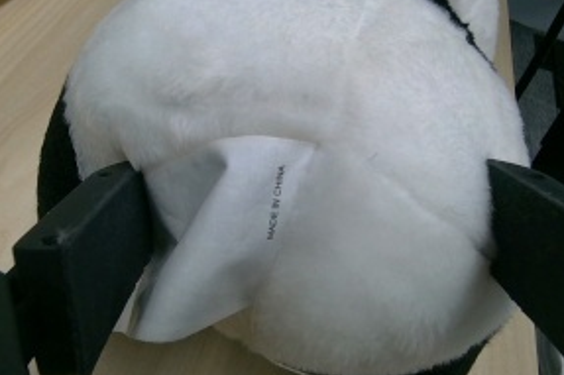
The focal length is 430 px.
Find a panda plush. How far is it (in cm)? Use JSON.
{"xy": [285, 81], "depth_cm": 8.1}
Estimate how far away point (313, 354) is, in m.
0.09
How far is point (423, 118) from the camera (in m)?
0.08
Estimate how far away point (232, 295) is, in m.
0.09
